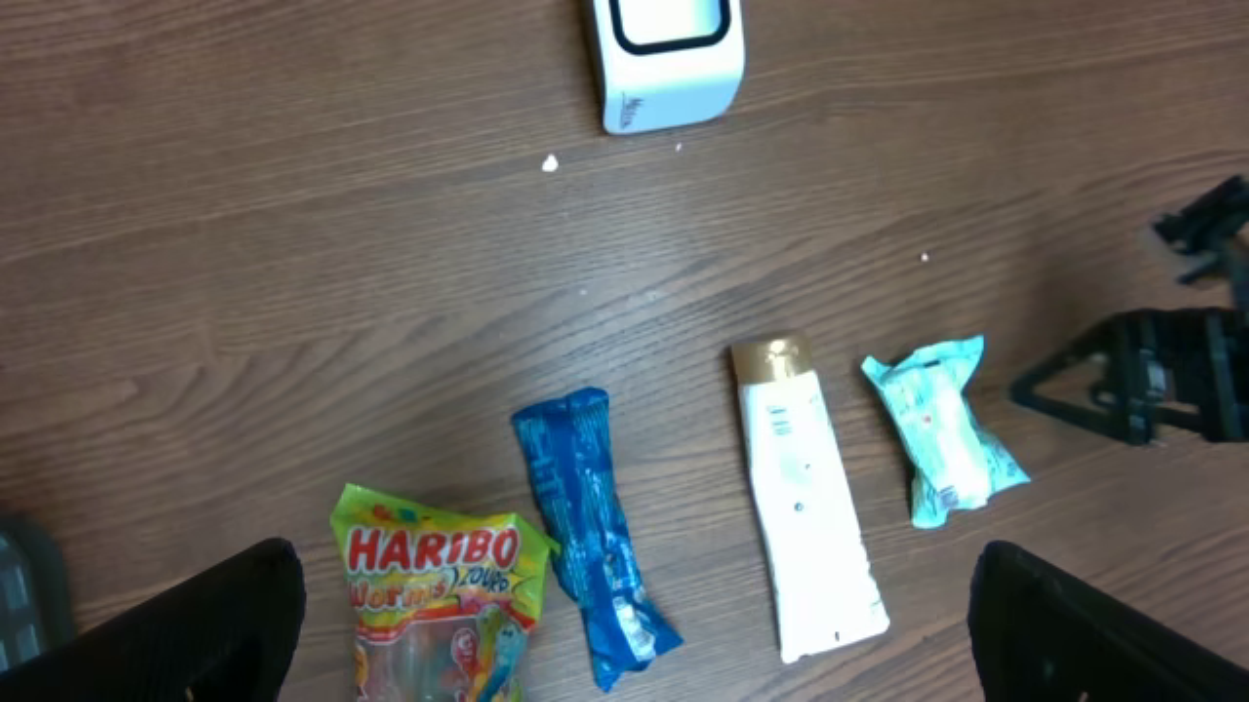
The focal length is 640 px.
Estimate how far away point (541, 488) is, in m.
0.389
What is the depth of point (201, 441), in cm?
38.5
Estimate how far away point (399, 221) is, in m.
0.410
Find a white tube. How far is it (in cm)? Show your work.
Location: (830, 607)
Opposite edges: (783, 336), (836, 647)
Size in the image = √((836 - 783)² + (647 - 336)²) = 315 px
Physical size ≈ 21.2 cm
Distance = focal length · physical size / size in the image = 640 · 21.2 / 315 = 43.1 cm
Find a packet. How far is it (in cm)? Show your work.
Location: (443, 566)
Opposite edges: (349, 592), (534, 626)
Size in the image = √((534 - 349)² + (626 - 592)²) = 188 px
Physical size ≈ 10.7 cm
Distance = focal length · physical size / size in the image = 640 · 10.7 / 188 = 36.4 cm
